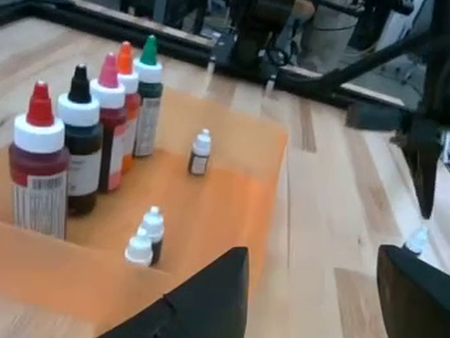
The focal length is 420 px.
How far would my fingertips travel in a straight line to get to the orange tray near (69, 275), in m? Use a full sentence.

The gap from the gripper tips to the orange tray near (69, 275) is around 0.19 m.

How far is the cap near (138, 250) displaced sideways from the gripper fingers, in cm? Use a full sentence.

I need to move sideways to line up with the cap near (138, 250), and the move is 10 cm to the left.

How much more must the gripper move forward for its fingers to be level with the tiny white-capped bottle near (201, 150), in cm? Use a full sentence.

Projected onto the approach axis, the distance from the fingertips to the tiny white-capped bottle near (201, 150) comes to 32 cm.

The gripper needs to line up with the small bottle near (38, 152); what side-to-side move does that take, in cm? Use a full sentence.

Measured left/right from the fingertips, the small bottle near (38, 152) sits 16 cm to the left.

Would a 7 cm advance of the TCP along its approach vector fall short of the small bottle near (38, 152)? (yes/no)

yes

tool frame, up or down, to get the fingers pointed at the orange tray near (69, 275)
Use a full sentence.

For pointing at the orange tray near (69, 275), the required vertical shift in the gripper frame is down.

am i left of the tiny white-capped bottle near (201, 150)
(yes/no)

no

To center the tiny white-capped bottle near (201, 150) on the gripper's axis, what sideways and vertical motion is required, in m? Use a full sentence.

To line the gripper up with the tiny white-capped bottle near (201, 150) in its own frame, it should move 0.09 m to the left and 0.05 m down.

